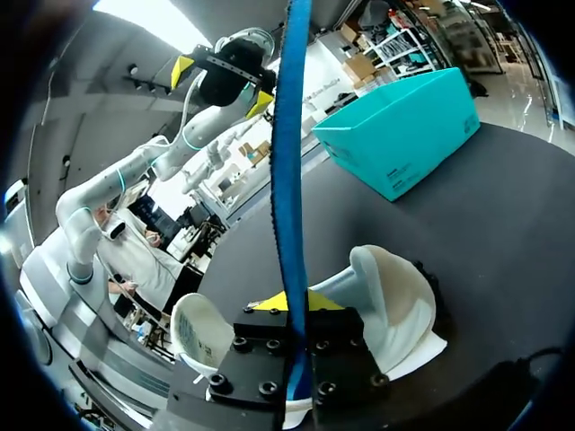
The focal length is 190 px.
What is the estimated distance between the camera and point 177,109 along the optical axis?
2.934 meters

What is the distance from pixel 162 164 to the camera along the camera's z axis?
0.505 m

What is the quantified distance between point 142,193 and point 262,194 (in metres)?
4.980

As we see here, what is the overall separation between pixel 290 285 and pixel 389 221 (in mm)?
230

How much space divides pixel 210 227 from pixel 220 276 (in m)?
1.862

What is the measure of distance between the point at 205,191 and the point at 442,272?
216.9 cm

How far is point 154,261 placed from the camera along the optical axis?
0.912 metres

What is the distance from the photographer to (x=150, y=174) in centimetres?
404.9

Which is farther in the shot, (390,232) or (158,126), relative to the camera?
(158,126)

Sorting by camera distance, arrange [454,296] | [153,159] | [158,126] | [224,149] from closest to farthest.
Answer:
[454,296]
[153,159]
[224,149]
[158,126]

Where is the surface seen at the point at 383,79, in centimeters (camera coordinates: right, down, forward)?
(112.8, -192.6, 184.3)

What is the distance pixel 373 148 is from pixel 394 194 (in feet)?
0.285

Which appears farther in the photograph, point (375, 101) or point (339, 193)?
point (375, 101)

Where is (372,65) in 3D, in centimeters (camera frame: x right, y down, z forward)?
(96.4, -207.1, 174.2)

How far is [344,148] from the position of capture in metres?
0.339

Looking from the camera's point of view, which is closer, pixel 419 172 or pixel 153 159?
pixel 419 172

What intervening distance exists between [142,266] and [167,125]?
483.9 centimetres

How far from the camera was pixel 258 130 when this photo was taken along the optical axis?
3967mm

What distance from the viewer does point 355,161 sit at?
336 mm

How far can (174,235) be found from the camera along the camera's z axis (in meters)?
2.370

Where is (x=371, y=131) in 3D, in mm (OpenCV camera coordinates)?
(99, -125, 228)

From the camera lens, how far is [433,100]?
202mm

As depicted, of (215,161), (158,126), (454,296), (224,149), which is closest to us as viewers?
(454,296)
